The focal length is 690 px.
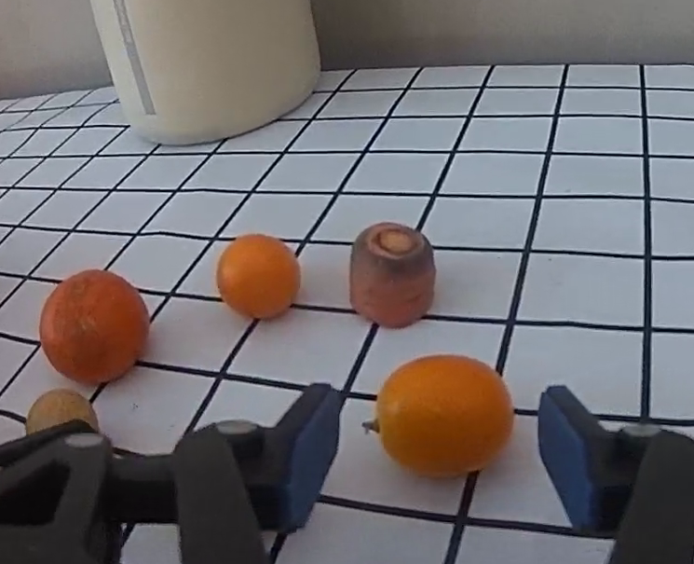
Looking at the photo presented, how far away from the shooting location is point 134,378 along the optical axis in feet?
0.822

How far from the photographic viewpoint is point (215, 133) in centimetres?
39.7

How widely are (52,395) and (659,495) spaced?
194mm

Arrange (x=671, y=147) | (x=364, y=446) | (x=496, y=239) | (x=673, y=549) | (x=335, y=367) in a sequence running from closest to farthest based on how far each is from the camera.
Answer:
(x=673, y=549), (x=364, y=446), (x=335, y=367), (x=496, y=239), (x=671, y=147)

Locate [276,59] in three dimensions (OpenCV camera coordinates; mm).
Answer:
(-43, -128, 388)

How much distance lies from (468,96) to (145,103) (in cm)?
18.9

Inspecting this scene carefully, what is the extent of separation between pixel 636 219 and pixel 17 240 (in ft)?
1.041

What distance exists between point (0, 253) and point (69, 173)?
83mm

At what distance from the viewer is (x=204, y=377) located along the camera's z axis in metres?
0.245

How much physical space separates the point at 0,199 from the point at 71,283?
0.699ft

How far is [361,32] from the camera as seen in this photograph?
0.466 metres

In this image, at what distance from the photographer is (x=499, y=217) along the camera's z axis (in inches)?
11.29

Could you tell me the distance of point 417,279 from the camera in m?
0.235

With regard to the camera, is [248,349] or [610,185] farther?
[610,185]

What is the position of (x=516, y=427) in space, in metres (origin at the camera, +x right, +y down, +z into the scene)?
(0.049, 0.043, 0.199)

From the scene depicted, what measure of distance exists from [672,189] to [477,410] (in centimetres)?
16.5

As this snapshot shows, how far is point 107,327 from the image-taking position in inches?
9.32

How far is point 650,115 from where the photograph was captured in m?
0.332

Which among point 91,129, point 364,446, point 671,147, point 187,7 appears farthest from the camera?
point 91,129

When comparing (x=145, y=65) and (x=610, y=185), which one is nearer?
(x=610, y=185)

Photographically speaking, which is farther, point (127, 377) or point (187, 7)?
point (187, 7)

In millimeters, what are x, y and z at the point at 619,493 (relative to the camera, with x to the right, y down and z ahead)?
(37, 30, 89)

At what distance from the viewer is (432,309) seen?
25.0cm
